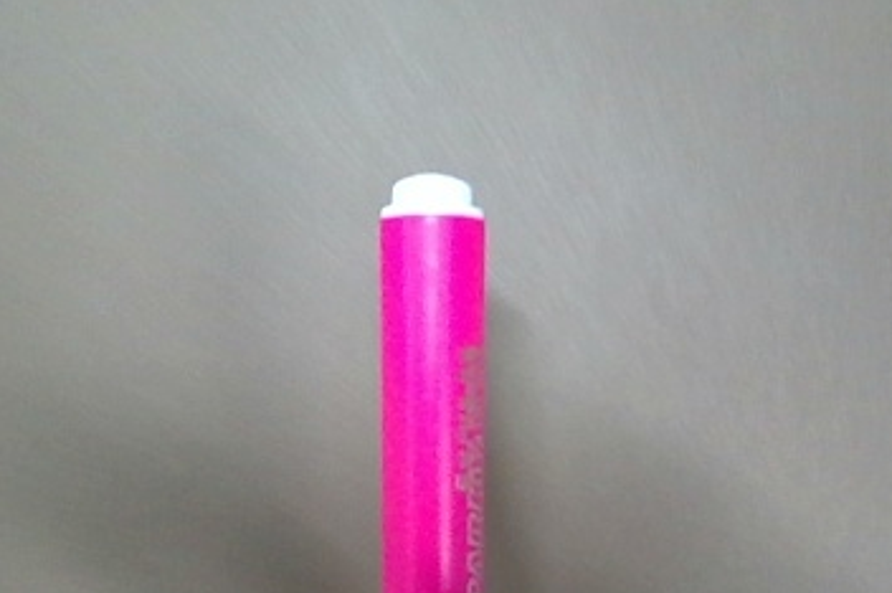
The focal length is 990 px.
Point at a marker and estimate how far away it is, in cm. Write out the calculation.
Location: (429, 216)
Edge pixels: (383, 581), (482, 581)
Apparent span = 482 − 383 = 99 px
True span ≈ 1.4 cm
Depth = focal length × true span / apparent span = 990 × 1.4 / 99 = 14.0 cm
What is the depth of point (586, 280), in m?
0.19
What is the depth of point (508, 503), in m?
0.19
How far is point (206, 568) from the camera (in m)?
0.20
